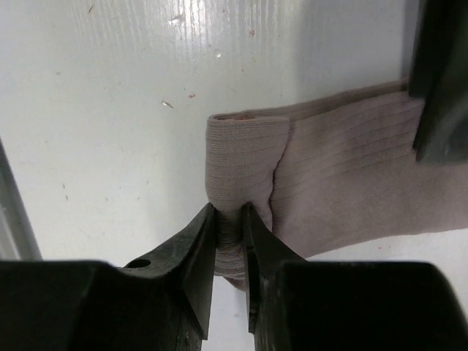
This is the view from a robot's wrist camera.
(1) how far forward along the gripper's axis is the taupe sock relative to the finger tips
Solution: 1.5 cm
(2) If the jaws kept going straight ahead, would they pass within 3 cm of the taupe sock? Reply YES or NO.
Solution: NO
